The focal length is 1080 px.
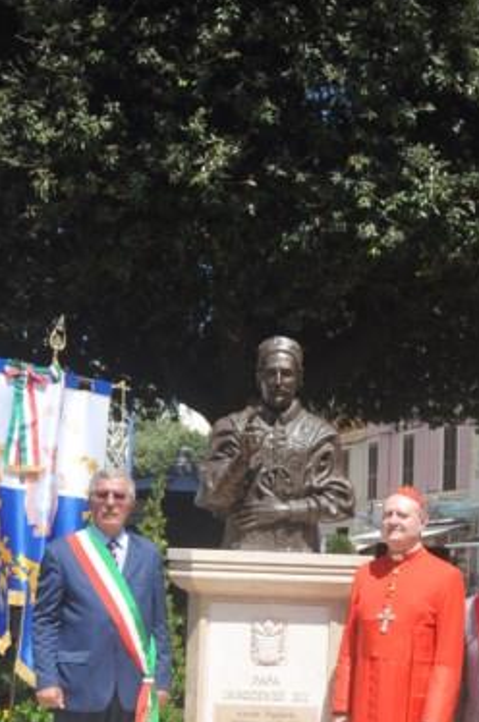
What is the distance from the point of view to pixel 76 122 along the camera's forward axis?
1034 centimetres

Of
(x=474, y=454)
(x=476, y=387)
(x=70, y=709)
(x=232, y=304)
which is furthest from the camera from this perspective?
(x=474, y=454)

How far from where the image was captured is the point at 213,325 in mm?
13737

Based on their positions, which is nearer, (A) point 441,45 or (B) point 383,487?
(A) point 441,45

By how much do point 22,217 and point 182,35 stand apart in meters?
2.34

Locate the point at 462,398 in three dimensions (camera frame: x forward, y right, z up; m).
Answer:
(15.03, 3.12, -0.52)

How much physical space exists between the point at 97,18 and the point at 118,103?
0.78 m

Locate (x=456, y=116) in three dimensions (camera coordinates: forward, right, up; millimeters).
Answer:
(10987, 2166, 2406)

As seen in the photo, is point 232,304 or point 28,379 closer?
point 28,379

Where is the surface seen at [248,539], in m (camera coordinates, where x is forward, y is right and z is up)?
(5.98, 0.05, -1.00)

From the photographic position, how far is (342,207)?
1091 cm

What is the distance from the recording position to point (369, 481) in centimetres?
4515

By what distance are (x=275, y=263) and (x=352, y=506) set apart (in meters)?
5.69

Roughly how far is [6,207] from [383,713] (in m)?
7.77

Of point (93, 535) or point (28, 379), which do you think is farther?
point (28, 379)

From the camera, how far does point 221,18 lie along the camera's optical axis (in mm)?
10084

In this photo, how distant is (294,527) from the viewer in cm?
595

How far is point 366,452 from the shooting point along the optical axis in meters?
45.8

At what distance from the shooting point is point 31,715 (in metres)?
7.42

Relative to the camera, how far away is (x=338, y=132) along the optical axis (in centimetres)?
1090

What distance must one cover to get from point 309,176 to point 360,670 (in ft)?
22.1

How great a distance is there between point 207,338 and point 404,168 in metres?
4.44

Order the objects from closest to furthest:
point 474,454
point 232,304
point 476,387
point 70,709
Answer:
point 70,709
point 232,304
point 476,387
point 474,454
